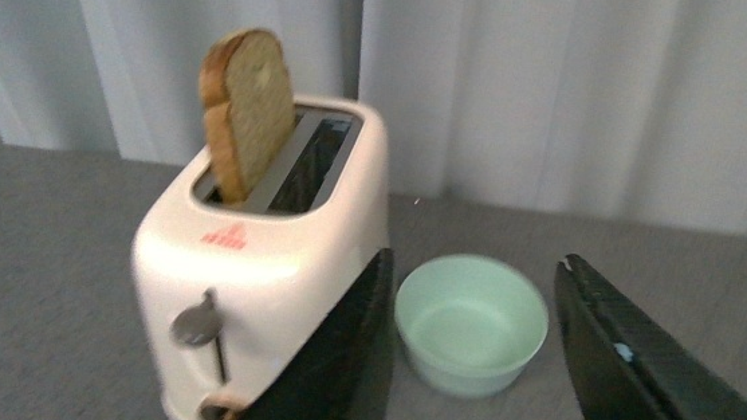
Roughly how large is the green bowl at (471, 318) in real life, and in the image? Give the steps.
Physical size ≈ 11.7 cm
Edge pixels: (420, 374), (513, 270)
Size in the image = √((513 − 420)² + (374 − 270)²) = 140 px
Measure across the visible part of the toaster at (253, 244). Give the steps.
Physical size ≈ 23.2 cm
Edge pixels: (155, 362), (369, 107)
Size in the image = √((369 − 155)² + (362 − 107)²) = 333 px
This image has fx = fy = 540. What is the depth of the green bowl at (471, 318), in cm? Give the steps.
Depth = focal length × physical size / size in the image = 540 × 11.7 / 140 = 45.1 cm
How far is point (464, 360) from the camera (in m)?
0.423
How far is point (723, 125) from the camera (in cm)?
54.3
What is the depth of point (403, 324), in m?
0.413
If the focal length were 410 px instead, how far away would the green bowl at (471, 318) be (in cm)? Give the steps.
Depth = focal length × physical size / size in the image = 410 × 11.7 / 140 = 34.3 cm
